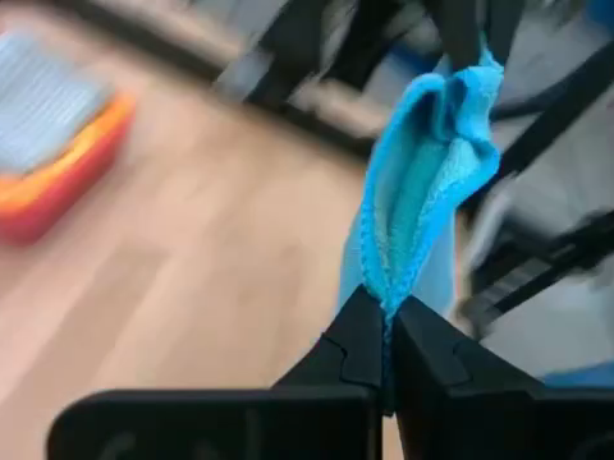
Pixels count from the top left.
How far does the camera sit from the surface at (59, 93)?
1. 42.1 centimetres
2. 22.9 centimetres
1. 42.1 centimetres
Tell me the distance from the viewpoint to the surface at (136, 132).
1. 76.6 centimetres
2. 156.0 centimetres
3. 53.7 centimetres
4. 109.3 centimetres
3. 53.7 centimetres
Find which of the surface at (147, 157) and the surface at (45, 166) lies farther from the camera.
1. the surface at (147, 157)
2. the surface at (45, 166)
1. the surface at (147, 157)
